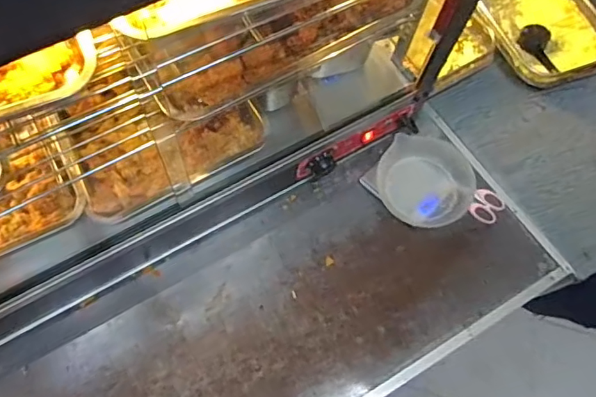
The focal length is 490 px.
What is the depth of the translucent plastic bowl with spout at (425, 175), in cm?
83.6
